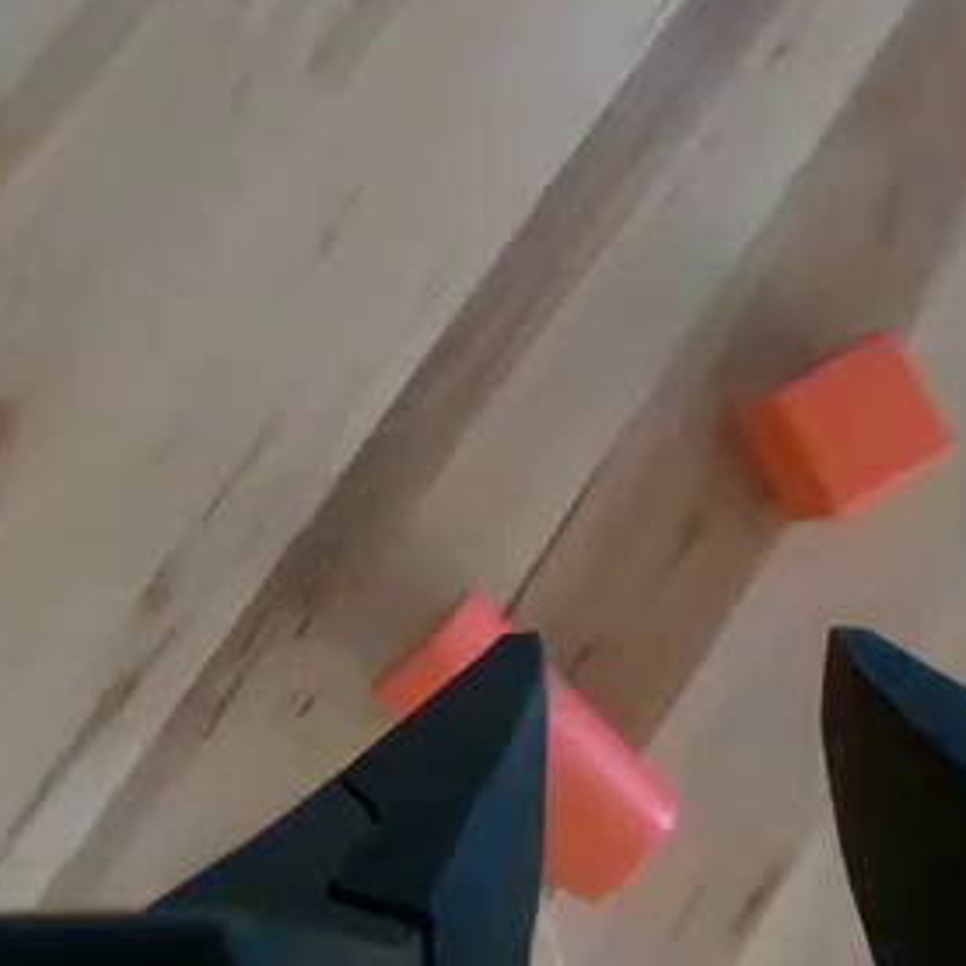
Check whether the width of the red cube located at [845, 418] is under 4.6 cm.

yes

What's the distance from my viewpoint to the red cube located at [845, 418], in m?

0.239 m

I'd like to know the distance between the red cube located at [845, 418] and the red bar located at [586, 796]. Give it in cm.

9.4 cm

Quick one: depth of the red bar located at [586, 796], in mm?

227 mm

